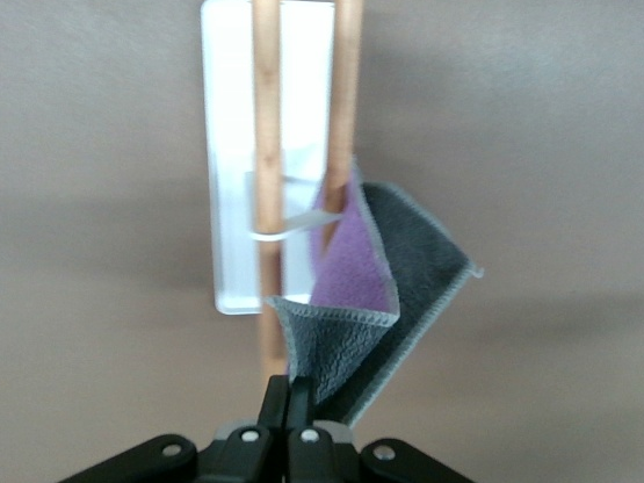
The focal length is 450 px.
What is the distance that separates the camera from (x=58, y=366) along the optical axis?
0.381 m

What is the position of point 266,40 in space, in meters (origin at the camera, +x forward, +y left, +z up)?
(0.193, 0.024, 0.086)

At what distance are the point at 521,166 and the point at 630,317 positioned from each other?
8.89 inches

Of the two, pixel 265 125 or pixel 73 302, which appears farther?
pixel 73 302

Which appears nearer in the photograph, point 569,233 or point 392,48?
point 392,48

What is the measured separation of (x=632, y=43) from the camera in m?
0.356

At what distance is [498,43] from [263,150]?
23.1cm

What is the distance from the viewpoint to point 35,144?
314 mm

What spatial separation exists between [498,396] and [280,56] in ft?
1.400

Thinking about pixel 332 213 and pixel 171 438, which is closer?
pixel 171 438

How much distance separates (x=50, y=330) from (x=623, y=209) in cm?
51.6

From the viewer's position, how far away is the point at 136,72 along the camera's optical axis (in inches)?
12.10

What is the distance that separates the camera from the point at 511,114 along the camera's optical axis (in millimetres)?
362

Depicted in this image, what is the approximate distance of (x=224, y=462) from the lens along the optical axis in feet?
0.348

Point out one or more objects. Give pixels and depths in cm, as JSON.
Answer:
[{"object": "towel", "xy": [369, 290], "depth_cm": 17.4}, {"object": "rack", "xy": [234, 139], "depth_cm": 33.3}]

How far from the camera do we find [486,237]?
0.401 meters

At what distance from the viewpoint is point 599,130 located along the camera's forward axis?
0.380m

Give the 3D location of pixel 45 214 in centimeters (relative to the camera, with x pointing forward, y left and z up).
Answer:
(33.3, 20.6, 2.0)
